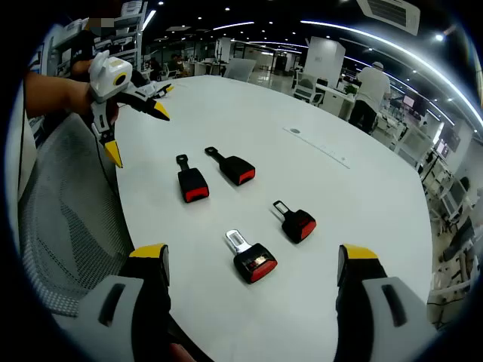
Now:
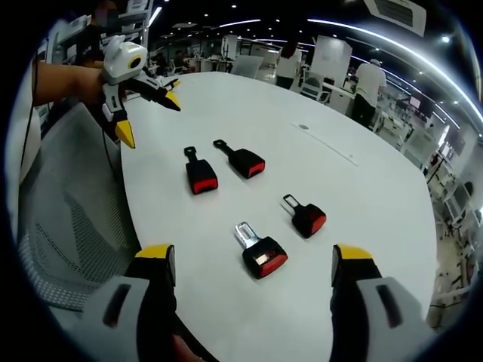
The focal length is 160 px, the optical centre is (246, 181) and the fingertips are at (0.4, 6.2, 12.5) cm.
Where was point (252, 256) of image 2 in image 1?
[243, 261]
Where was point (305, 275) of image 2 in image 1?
[296, 279]
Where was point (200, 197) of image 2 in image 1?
[192, 206]
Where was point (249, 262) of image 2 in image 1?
[240, 268]
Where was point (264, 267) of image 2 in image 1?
[254, 272]
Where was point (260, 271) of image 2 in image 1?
[251, 277]
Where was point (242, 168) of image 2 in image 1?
[233, 175]
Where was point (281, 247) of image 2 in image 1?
[271, 253]
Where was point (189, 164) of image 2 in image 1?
[180, 172]
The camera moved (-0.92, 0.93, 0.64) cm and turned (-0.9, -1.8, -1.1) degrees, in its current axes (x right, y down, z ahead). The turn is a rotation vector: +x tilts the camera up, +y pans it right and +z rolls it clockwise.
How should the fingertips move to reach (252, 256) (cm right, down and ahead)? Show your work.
Same point in image 1: (243, 261)
Lens distortion: small
Without the rotation = (243, 261) rotated by (0.9, 1.8, 1.1) degrees = (247, 258)
Parallax in x = 247 − 252 = -5 px, too small to triangulate
Depth by eye ≈ 19.7 cm
Right of the camera ≈ 0.8 cm
Down from the camera ≈ 10.0 cm
From the fingertips = (right, down, depth) − fingertips = (0.8, 10.0, 19.7) − (0.4, 6.2, 12.5) = (0.4, 3.8, 7.2) cm
Would closing now pinch that exact spot? no
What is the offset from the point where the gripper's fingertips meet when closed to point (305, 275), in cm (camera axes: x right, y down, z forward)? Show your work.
Same point in image 1: (296, 279)
Lens distortion: too large to triangulate
Depth by eye ≈ 19.9 cm
Right of the camera ≈ 8.9 cm
Down from the camera ≈ 14.3 cm
From the fingertips = (right, down, depth) − fingertips = (8.9, 14.3, 19.9) − (0.4, 6.2, 12.5) = (8.5, 8.1, 7.4) cm
Would closing now pinch that exact spot? no
